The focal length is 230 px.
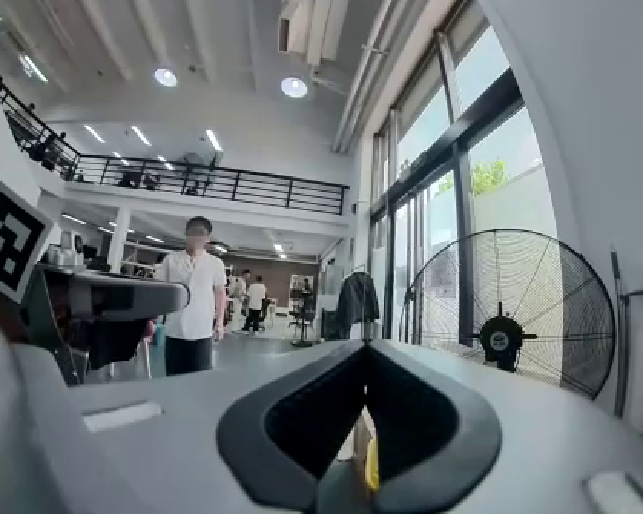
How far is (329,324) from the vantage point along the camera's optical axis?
446.9 cm

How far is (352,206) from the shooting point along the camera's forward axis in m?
4.500

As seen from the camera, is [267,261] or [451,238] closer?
[451,238]

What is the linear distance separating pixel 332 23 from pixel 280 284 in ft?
19.606

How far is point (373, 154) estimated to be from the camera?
4299 mm

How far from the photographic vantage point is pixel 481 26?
1.228 m

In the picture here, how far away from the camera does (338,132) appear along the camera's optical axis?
472.1cm

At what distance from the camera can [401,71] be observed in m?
2.696

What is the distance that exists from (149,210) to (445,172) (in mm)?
5682

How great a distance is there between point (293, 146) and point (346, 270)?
3.103 m

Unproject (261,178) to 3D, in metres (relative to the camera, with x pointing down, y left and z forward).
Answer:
(-1.714, 1.374, 5.025)

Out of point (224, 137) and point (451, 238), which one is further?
point (224, 137)

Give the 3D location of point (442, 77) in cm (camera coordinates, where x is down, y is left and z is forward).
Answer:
(-193.3, -124.9, 182.1)

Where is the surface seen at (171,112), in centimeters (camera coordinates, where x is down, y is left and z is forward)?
(-319.9, 368.5, 450.2)

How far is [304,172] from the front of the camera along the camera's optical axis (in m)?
5.108

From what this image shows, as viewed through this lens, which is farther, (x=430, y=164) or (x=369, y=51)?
(x=369, y=51)

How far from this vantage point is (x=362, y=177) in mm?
4261

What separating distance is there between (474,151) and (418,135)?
1.219m

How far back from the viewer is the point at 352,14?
236.6 cm

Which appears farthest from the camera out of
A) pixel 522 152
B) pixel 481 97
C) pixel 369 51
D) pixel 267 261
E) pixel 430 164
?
pixel 267 261

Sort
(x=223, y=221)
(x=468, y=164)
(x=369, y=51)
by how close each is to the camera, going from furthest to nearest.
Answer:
(x=223, y=221) > (x=369, y=51) > (x=468, y=164)

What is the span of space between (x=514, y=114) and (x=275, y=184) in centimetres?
460.7

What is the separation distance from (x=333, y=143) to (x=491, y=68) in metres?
4.205
